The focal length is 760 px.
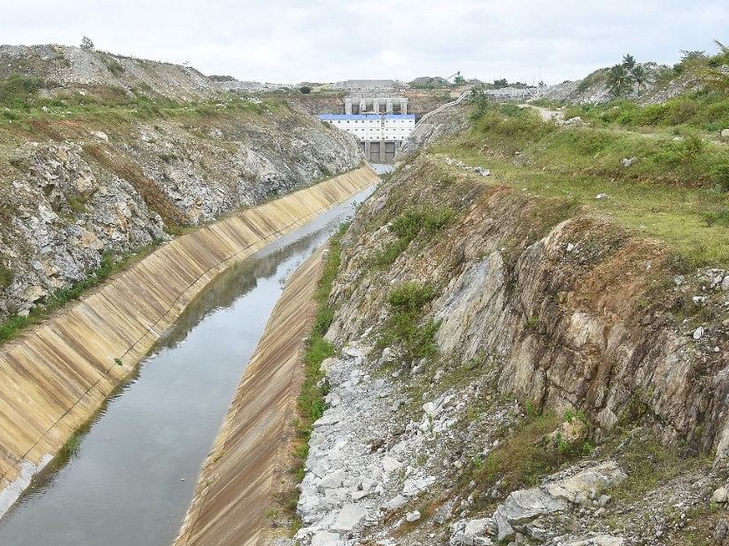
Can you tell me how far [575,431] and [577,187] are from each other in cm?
1738

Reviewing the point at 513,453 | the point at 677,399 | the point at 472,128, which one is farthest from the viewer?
the point at 472,128

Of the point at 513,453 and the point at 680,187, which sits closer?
the point at 513,453

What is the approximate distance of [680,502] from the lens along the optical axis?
16.0 meters

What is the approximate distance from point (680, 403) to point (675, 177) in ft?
53.6

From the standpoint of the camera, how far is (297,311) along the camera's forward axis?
5157 cm

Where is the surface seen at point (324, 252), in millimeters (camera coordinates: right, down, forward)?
(-3537, -1794, 66145)

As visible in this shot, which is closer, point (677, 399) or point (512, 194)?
point (677, 399)

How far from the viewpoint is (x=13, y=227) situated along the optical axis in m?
48.6

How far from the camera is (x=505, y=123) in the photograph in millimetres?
63401

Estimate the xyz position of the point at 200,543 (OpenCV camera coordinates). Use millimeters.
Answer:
(-6028, 9943, 27602)

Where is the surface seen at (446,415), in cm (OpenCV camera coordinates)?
(280, 491, 2630)

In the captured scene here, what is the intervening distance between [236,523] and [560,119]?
4329cm

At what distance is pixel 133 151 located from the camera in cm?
7855

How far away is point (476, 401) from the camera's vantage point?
26.1m

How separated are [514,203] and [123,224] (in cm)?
3888

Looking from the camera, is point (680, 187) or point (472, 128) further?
point (472, 128)

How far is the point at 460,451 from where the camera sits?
2390 centimetres

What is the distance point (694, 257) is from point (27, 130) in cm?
6187

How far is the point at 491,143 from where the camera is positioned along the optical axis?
6310 centimetres

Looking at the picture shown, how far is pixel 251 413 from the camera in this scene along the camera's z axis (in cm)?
3768

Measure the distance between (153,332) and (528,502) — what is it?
131 feet

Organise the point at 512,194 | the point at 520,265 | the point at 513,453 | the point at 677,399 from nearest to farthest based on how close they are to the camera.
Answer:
1. the point at 677,399
2. the point at 513,453
3. the point at 520,265
4. the point at 512,194
